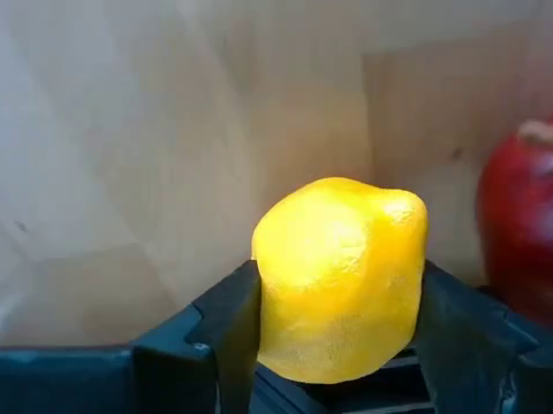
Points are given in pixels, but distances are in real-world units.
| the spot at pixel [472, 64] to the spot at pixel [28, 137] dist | 14.8 cm |
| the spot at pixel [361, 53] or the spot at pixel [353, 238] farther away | the spot at pixel [361, 53] |
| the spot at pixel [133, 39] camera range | 11.0 cm |
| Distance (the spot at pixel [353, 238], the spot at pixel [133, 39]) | 8.5 cm |
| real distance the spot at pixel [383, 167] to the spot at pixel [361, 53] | 4.3 cm |
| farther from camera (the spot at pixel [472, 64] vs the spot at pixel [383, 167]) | the spot at pixel [383, 167] |
